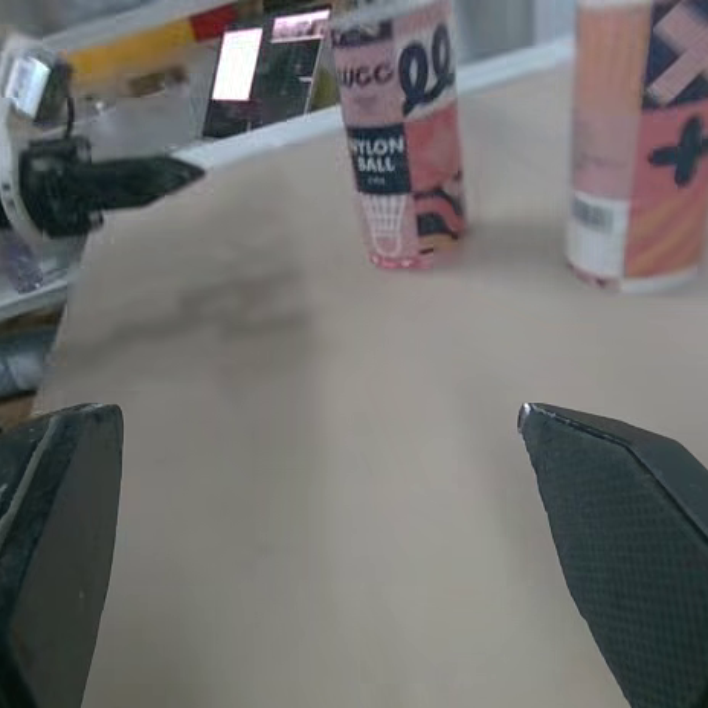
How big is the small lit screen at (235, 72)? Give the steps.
Real size ≈ 11.6 cm
Edges: (229, 102), (244, 30)
Size in the image = √((244 − 229)² + (102 − 30)²) = 74 px
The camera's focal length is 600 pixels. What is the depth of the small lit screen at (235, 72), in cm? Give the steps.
Depth = focal length × real size / size in the image = 600 × 11.6 / 74 = 94.1 cm
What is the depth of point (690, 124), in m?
0.251
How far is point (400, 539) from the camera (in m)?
0.211
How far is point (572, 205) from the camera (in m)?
0.309
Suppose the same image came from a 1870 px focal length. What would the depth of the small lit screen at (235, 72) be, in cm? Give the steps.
Depth = focal length × real size / size in the image = 1870 × 11.6 / 74 = 293.1 cm
